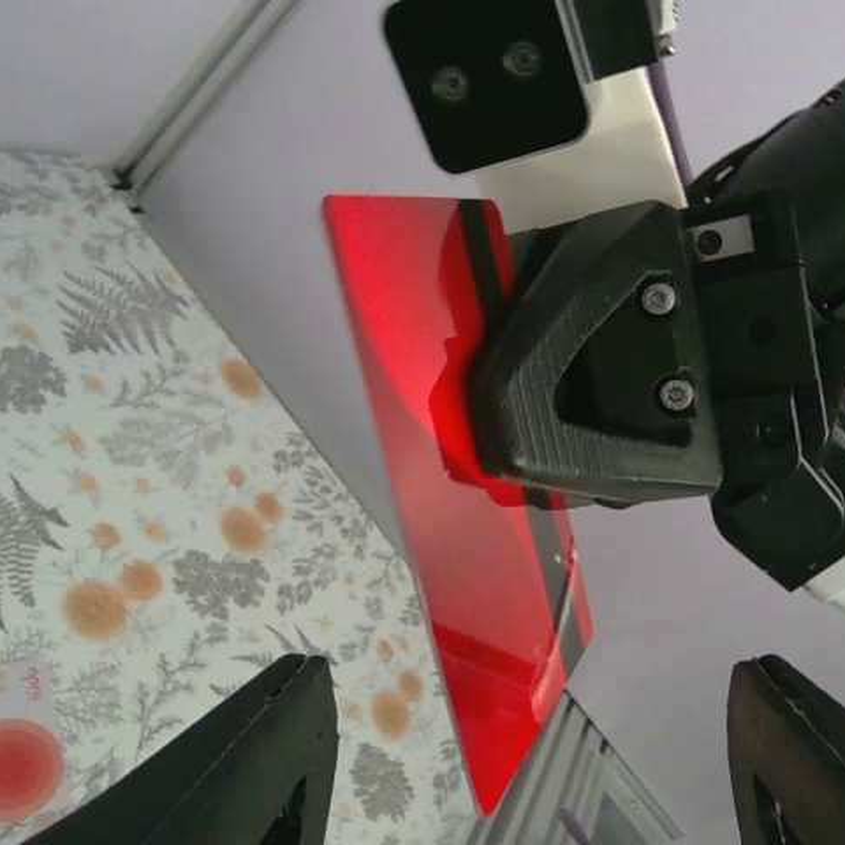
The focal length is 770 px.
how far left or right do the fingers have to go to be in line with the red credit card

1.7 cm to the left

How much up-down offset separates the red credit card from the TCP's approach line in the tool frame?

4.7 cm up

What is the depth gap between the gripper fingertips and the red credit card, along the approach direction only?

4.0 cm

